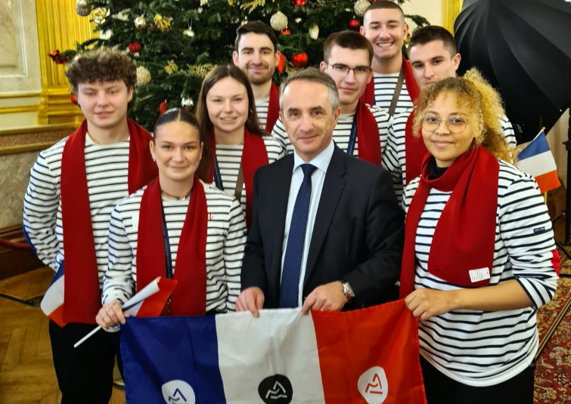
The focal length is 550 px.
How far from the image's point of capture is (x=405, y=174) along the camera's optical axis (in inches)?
92.8

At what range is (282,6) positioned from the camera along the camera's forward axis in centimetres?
369

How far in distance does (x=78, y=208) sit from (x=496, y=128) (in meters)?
1.51

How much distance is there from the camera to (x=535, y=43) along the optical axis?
9.36 feet

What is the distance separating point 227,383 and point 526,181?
1098 mm

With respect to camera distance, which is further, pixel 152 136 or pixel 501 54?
pixel 501 54

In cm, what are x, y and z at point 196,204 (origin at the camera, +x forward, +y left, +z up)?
(197, 32, -1)

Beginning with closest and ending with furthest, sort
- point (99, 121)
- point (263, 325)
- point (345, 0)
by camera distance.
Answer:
point (263, 325), point (99, 121), point (345, 0)

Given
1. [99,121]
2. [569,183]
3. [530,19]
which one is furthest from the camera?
[569,183]

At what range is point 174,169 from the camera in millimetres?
1966

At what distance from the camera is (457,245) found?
163 cm

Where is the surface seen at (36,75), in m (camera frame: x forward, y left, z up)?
(5.09, 2.29, 1.16)

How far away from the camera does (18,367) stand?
327cm

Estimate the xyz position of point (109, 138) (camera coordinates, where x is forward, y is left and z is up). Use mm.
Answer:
(2160, 689, 248)

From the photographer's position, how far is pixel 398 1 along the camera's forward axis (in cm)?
399

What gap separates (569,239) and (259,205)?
4.10 m

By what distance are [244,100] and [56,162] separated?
78 centimetres

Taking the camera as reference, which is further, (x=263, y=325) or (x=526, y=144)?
(x=526, y=144)

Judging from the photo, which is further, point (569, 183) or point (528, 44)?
point (569, 183)

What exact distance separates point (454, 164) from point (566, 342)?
230 centimetres

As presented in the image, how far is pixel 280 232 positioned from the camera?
1879mm

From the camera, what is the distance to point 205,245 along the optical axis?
1.96m

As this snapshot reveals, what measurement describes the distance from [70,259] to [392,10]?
82.1 inches
